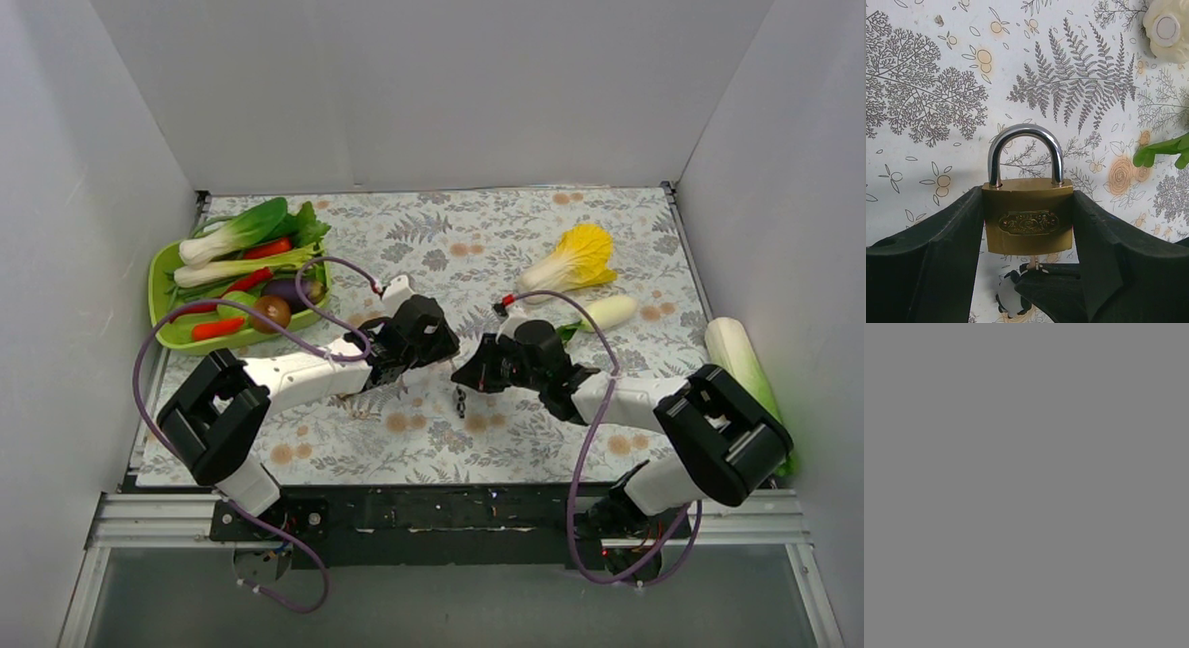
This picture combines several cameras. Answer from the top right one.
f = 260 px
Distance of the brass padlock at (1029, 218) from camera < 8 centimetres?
nope
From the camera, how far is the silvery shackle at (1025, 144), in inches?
The depth is 8.9 inches.
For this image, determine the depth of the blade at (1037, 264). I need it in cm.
Roughly 17.4 centimetres.
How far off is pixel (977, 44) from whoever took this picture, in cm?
I'd say 19.0 centimetres.
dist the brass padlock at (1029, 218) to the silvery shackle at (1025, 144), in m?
Best guess: 0.100 metres.
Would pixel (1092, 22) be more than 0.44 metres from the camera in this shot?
nope
